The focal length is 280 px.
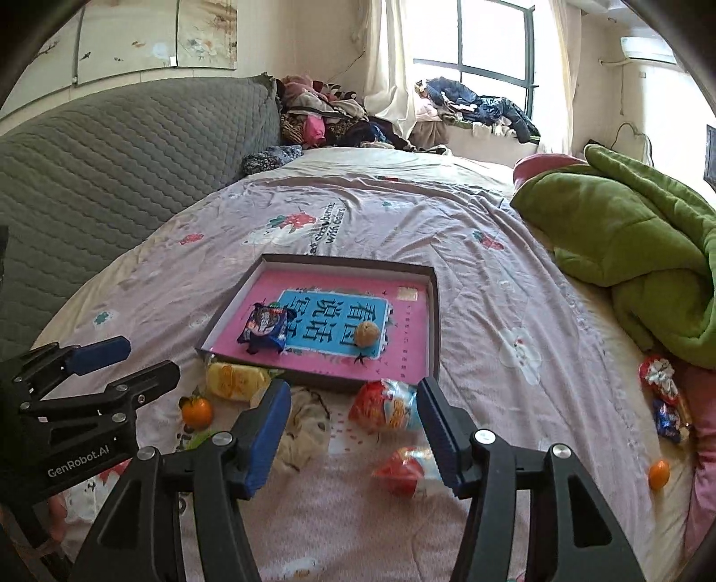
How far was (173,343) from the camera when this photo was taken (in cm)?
33.7

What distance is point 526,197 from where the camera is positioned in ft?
1.97

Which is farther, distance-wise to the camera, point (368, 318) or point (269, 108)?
point (269, 108)

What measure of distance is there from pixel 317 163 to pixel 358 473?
125.9cm

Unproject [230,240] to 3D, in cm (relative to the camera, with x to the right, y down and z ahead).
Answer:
(-28.3, -16.6, 56.2)

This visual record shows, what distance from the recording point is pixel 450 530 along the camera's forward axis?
0.562 feet

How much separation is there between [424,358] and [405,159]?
1.22m

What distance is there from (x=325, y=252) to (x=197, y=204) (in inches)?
25.60

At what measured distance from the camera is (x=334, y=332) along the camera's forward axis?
1.187 feet

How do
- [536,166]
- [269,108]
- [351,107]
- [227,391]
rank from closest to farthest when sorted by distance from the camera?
[227,391] → [536,166] → [269,108] → [351,107]

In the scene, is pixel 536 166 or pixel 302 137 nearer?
pixel 536 166

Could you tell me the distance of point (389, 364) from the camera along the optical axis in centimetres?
32.0

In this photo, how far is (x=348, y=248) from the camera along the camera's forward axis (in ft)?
1.71

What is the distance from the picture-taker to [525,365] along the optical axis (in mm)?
301

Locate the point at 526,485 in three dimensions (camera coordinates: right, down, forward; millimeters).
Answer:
(55, 55, 63)

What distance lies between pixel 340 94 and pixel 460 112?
115.7 cm

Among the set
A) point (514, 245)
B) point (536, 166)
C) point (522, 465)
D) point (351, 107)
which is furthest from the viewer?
point (351, 107)

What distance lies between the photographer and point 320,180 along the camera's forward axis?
2.704 feet

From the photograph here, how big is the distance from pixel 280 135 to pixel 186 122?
2.720 ft

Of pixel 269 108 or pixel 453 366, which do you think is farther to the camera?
pixel 269 108

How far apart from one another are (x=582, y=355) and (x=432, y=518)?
0.31 meters

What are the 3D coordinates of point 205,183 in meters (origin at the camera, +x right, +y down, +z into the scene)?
(-0.623, -0.537, 0.924)

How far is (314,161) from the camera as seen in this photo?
118.8 cm
